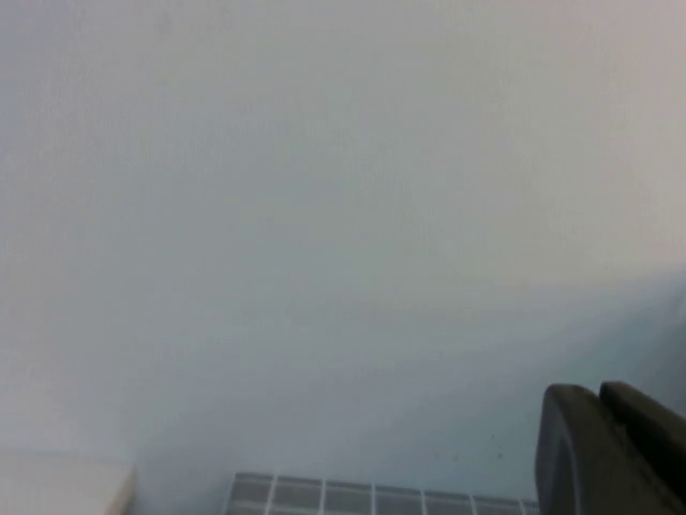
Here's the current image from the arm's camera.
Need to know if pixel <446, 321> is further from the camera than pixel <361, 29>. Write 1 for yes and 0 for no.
1
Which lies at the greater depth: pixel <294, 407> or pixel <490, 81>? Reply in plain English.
Between pixel <294, 407> and pixel <490, 81>, the one lying at greater depth is pixel <294, 407>.
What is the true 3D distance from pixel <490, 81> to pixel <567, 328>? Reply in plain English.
In the real scene, pixel <490, 81> and pixel <567, 328> are separated by 24.8 centimeters, point to point.
